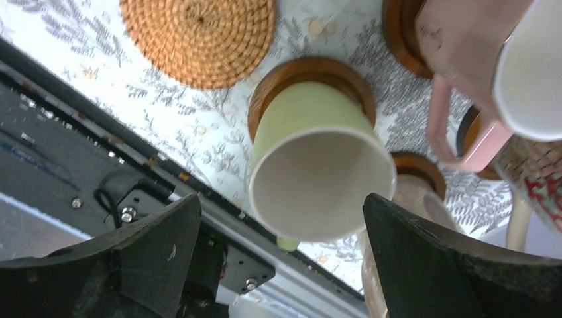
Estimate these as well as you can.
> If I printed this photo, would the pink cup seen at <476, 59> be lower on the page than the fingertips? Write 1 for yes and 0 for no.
0.
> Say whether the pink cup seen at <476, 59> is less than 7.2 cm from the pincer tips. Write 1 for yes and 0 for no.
0
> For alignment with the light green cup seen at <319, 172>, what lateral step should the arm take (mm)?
About 27 mm to the right, I think.
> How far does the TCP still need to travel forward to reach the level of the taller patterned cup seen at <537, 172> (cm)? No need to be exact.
4 cm from the fingertips.
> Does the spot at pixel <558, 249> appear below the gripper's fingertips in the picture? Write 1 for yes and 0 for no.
1.
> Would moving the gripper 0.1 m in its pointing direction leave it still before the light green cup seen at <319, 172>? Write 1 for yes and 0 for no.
0
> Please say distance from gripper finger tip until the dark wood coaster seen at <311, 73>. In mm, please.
I estimate 117 mm.
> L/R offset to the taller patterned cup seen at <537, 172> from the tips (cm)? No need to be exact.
Approximately 18 cm to the right.
